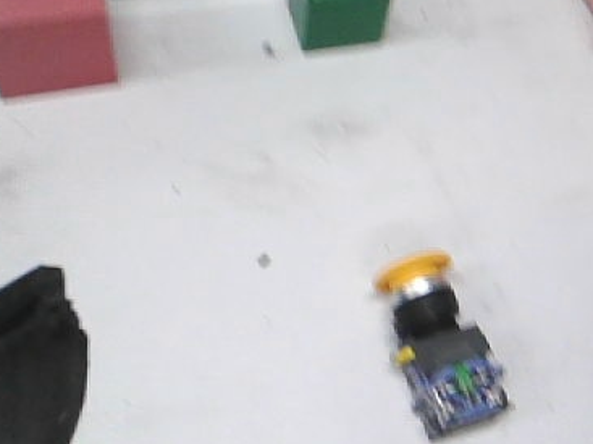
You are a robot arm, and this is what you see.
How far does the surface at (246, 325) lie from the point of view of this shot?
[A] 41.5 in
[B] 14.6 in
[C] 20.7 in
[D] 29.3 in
[B]
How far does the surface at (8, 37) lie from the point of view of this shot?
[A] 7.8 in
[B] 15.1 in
[B]
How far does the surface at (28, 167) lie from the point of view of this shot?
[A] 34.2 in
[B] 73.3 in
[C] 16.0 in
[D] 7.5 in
[C]
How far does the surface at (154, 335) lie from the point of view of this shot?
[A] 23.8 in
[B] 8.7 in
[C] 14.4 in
[C]
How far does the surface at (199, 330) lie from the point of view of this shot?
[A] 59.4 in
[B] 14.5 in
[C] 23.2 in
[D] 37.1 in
[B]
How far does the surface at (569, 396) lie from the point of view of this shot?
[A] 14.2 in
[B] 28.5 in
[A]
